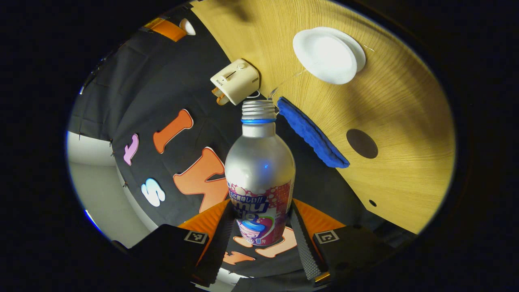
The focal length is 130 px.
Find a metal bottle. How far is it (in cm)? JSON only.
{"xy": [260, 164], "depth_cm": 8.9}
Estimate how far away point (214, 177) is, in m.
0.568
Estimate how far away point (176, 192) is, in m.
0.580
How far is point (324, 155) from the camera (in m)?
0.435
